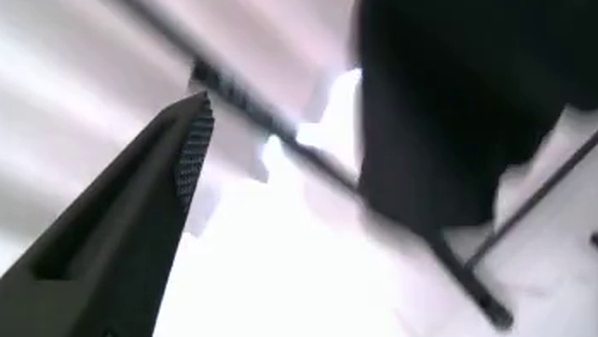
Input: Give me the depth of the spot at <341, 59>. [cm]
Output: 138.1 centimetres.
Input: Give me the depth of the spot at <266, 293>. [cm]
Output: 132.4 centimetres.
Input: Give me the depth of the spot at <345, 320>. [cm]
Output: 120.7 centimetres.
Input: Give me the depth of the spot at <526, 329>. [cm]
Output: 101.1 centimetres.
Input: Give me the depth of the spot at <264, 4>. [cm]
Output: 119.0 centimetres.
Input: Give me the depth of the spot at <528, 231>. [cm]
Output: 107.3 centimetres.
